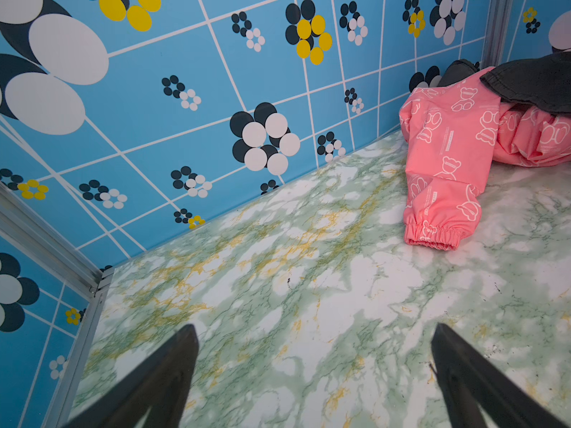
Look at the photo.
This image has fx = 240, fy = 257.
Check whether the distance from the camera to the surface at (369,247) is below 70 cm. Return a boolean.
true
Check whether the distance from the camera to the surface at (238,381) is below 60 cm. Return a boolean.
true
Check whether the distance from the camera to the surface at (467,29) is below 100 cm. Return a boolean.
true
Check whether the distance from the camera to the surface at (236,198) is below 200 cm. Return a boolean.
true
